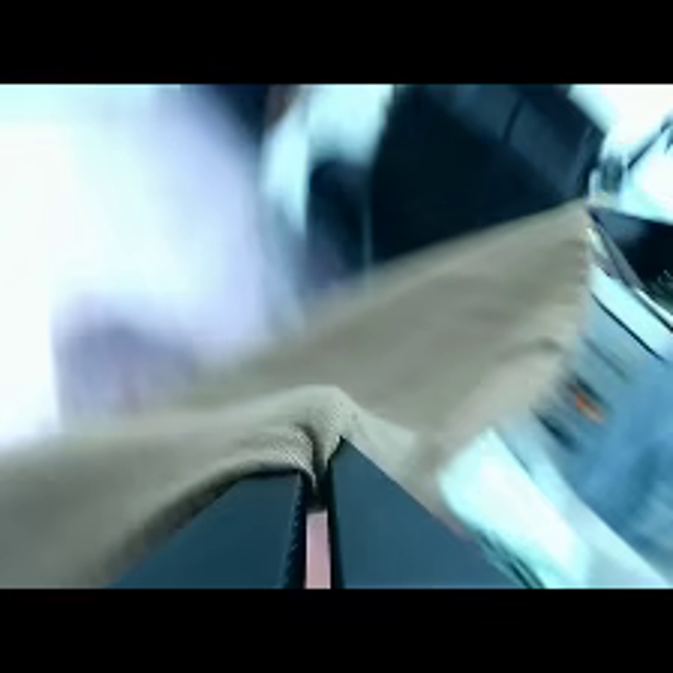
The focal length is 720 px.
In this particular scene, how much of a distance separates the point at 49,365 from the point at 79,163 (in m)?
0.39

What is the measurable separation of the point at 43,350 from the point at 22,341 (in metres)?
0.02

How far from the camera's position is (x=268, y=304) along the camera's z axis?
3.492ft

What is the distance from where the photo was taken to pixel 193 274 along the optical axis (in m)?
1.00

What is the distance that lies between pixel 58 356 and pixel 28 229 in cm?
18.4

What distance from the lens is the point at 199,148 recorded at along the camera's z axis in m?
1.27

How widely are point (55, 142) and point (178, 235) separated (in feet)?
0.71

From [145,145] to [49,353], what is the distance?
0.52 meters

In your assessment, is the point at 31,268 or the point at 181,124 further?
the point at 181,124

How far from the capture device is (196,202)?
3.735 ft

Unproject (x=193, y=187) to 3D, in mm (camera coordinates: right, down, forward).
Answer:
(-194, -259, 1166)

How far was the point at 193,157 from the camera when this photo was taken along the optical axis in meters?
1.24

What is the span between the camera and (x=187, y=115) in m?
1.33

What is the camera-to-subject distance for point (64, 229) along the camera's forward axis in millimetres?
902

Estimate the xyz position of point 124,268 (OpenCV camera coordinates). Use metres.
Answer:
(-0.240, -0.101, 0.918)

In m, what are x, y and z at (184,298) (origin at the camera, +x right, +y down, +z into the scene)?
(-0.171, -0.065, 0.957)

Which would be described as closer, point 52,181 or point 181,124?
point 52,181

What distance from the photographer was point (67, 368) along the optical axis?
778mm

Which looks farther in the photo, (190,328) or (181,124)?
(181,124)

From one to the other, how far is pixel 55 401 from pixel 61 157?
1.397ft

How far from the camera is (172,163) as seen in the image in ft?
3.87
